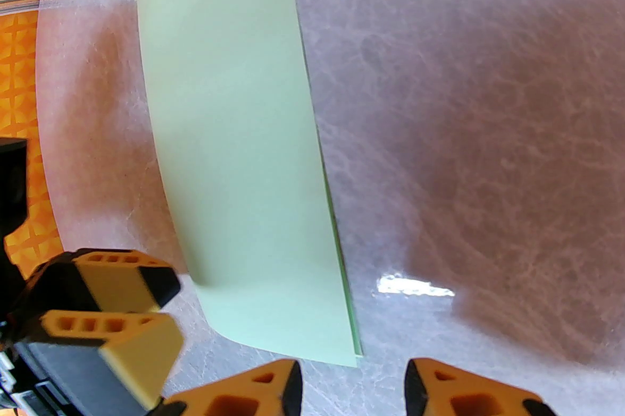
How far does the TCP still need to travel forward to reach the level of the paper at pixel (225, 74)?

3.1 in

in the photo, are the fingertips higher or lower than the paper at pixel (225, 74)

lower

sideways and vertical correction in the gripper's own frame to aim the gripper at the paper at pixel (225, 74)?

left 2.0 in; up 2.5 in

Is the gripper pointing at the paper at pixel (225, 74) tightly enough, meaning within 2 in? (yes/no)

no

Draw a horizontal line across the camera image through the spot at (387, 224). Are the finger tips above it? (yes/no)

no

